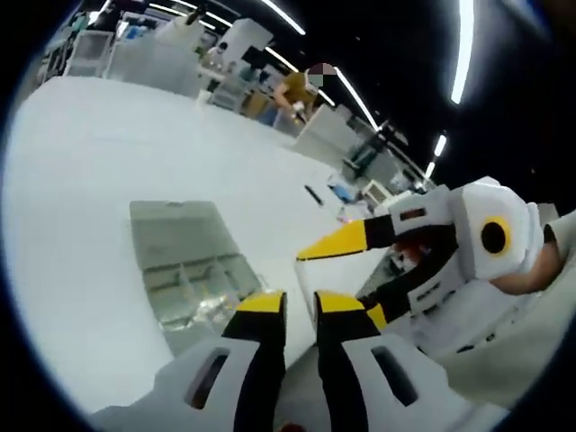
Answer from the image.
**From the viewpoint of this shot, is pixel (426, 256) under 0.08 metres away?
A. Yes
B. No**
B.

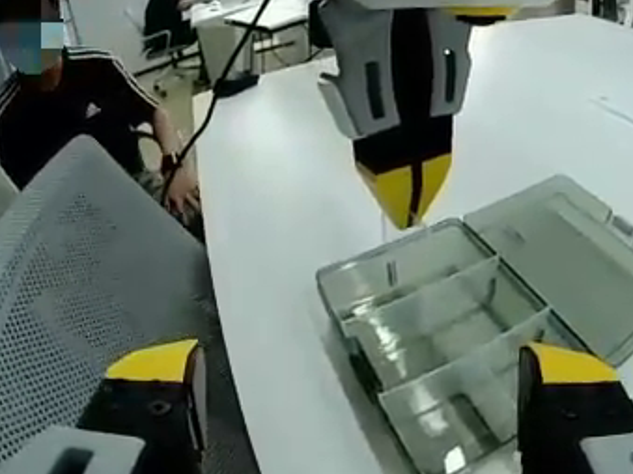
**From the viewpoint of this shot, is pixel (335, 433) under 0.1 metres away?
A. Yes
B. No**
B.

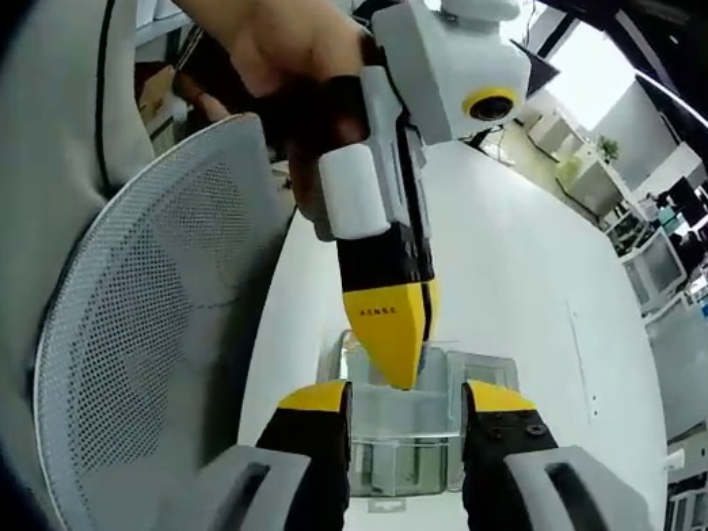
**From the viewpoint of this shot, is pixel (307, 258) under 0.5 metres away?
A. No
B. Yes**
B.

